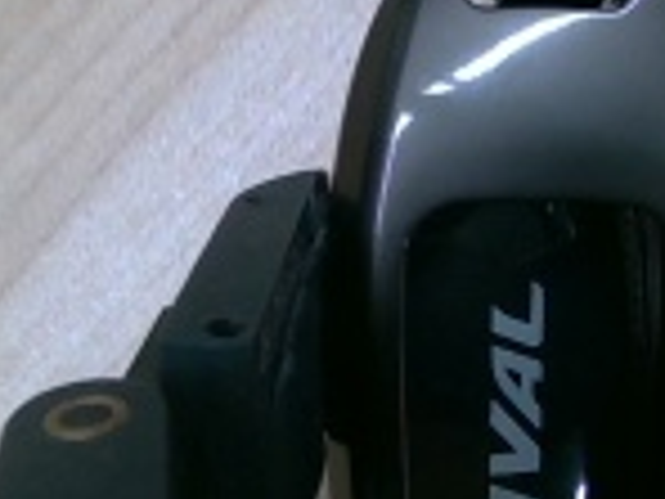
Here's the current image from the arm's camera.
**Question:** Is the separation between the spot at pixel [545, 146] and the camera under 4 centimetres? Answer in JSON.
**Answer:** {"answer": false}

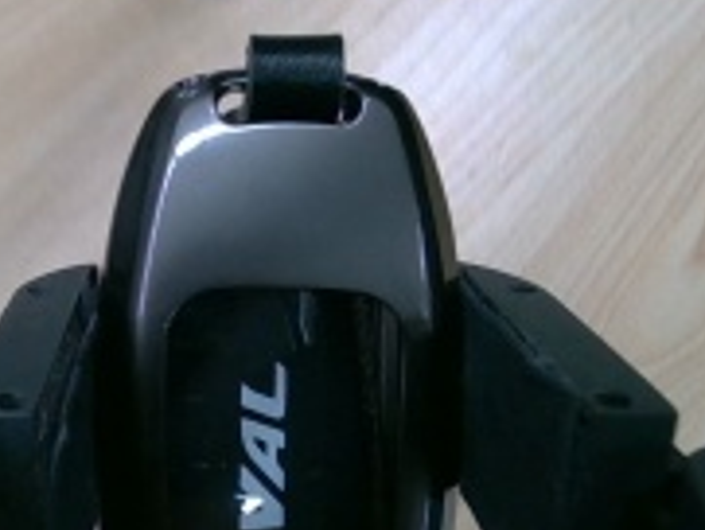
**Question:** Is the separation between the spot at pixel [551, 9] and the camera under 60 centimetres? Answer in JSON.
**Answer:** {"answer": true}

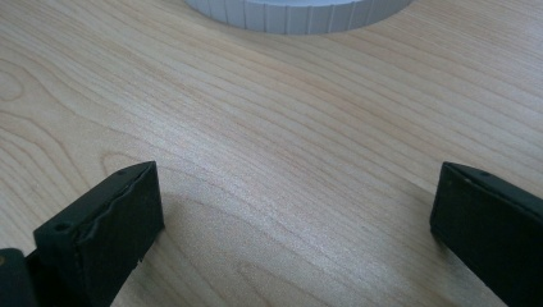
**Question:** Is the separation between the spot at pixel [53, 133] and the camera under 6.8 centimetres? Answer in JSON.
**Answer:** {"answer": false}

